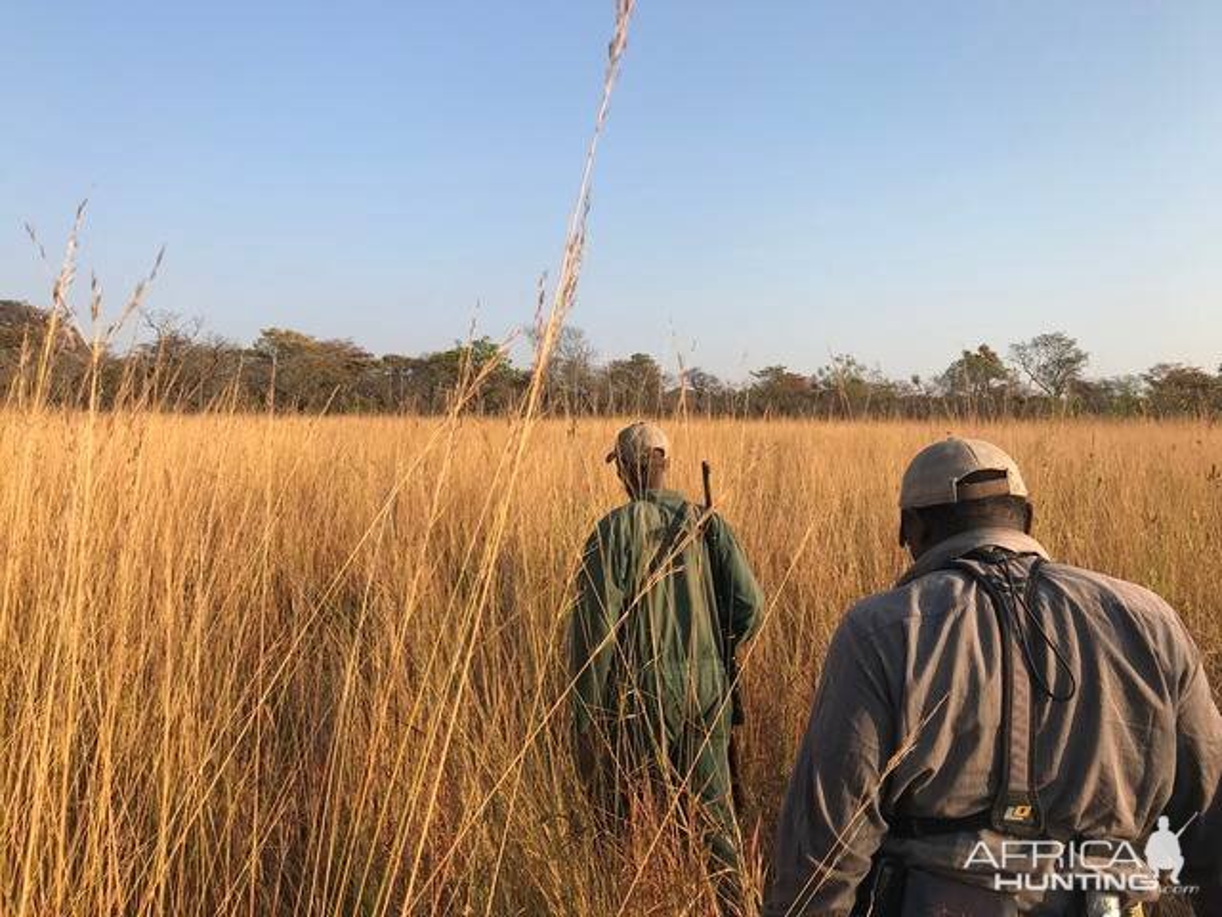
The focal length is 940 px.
Q: Depth of the grey cap at (953, 469) from the viewer (m)?
A: roughly 1.61 metres
Q: Depth of the man in green jacket at (661, 648) from the viewer (m)?
A: roughly 2.62 metres
Q: Depth of the shoulder strap at (1012, 715) from the viewer (m)?
A: roughly 1.44 metres
